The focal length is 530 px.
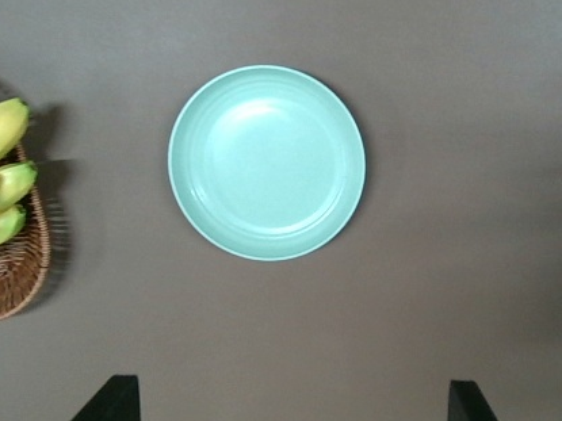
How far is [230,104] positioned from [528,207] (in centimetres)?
33.0

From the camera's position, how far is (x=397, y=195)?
0.548 m

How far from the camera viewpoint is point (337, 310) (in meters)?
0.588

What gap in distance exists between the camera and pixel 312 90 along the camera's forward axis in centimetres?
51.8

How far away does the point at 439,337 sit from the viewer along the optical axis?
0.583m

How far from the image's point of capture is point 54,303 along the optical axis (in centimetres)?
62.5

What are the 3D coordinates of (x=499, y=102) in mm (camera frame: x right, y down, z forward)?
(221, -110, 514)

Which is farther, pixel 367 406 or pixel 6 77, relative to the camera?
pixel 367 406

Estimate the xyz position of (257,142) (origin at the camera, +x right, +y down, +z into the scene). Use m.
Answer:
(-0.023, -0.070, 0.548)

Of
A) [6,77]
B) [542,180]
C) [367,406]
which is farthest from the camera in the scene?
[367,406]

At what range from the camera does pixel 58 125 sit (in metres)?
0.571

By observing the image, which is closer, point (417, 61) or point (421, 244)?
point (417, 61)

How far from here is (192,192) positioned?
0.558 m

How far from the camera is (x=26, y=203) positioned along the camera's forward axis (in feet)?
1.901

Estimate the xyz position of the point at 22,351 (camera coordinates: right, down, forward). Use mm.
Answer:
(-304, 167, 646)

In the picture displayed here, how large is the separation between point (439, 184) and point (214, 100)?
0.247 metres

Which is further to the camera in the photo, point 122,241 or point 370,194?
point 122,241

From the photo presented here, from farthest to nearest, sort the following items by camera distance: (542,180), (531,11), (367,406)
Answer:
(367,406), (542,180), (531,11)

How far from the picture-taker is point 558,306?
0.559m

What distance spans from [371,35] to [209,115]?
0.182 meters

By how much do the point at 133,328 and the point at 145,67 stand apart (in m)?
0.294

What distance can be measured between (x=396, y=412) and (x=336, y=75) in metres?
0.395

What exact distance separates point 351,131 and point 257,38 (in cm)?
13.2
